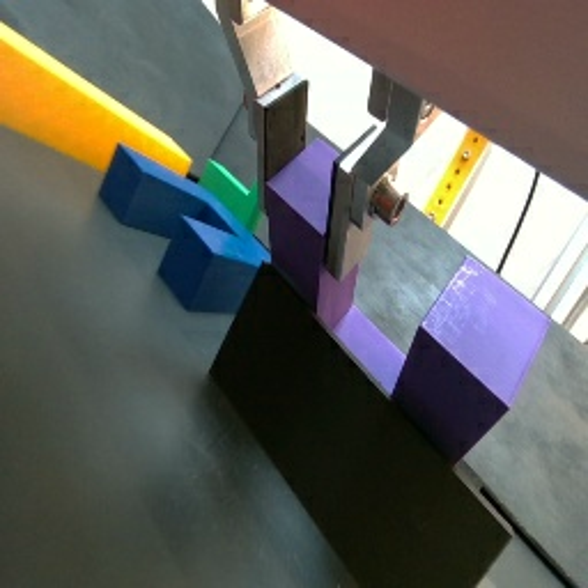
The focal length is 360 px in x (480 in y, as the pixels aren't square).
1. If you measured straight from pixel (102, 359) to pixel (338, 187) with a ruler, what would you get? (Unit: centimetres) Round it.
That's roughly 9 centimetres.
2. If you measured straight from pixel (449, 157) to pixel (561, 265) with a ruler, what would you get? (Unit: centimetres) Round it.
That's roughly 20 centimetres.
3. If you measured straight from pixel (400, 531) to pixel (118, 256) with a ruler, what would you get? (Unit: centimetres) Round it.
That's roughly 17 centimetres.
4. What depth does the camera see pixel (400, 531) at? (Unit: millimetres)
127 millimetres, roughly.
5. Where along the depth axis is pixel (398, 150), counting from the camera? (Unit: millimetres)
Estimated at 107 millimetres.
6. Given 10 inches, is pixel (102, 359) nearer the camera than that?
yep
